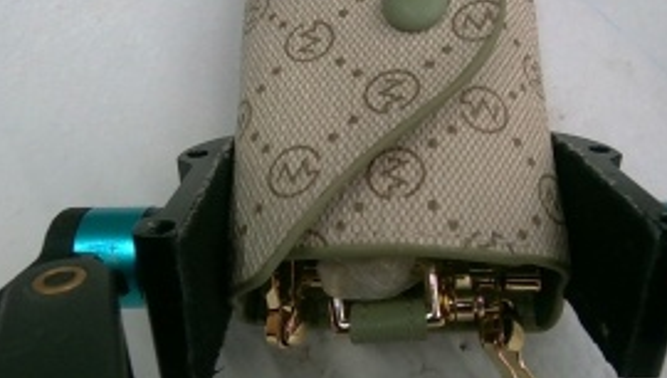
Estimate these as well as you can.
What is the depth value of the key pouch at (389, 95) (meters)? around 0.081 meters
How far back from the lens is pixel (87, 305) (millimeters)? around 61 millimeters
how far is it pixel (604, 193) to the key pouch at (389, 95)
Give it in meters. around 0.035 meters
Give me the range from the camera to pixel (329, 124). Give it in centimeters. around 8.2 centimeters
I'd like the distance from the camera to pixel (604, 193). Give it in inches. around 3.0 inches
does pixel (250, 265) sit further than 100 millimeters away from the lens nope
